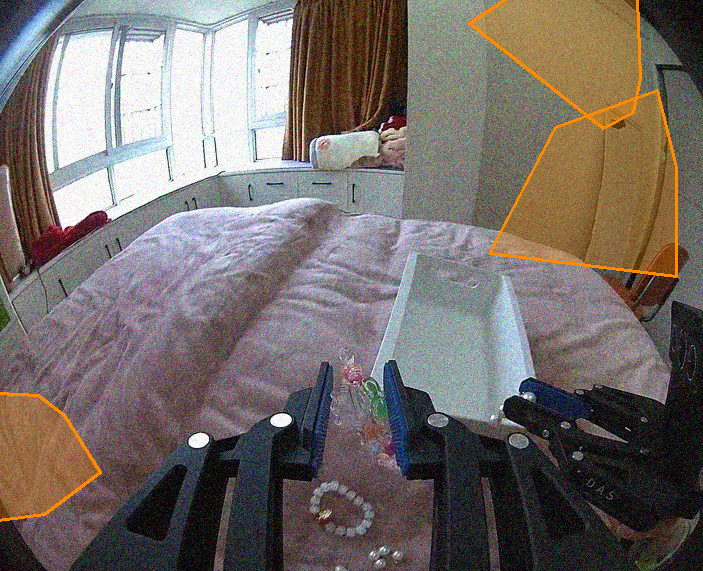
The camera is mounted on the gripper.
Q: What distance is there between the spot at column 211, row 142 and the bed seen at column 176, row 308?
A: 271.7 cm
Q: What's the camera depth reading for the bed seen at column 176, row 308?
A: 39.9 cm
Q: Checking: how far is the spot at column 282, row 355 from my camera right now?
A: 35.7 cm
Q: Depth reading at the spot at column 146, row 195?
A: 139.9 cm
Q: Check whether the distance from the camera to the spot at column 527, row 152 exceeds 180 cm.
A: nope
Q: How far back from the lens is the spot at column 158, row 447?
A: 22.3 cm
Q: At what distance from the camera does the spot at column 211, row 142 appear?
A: 216.6 cm
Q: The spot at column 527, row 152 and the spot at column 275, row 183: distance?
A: 160.5 cm
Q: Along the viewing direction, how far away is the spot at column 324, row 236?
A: 69.1 cm
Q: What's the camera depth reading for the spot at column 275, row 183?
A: 172.0 cm
